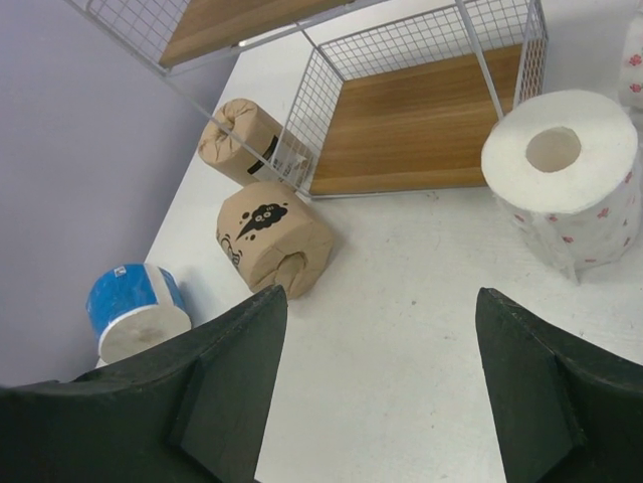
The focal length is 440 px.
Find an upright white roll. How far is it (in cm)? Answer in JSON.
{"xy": [564, 176], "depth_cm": 31.2}
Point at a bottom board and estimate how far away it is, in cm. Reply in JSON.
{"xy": [419, 121], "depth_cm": 54.6}
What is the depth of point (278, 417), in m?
0.49
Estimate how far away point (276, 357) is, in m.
0.14
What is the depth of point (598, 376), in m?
0.07
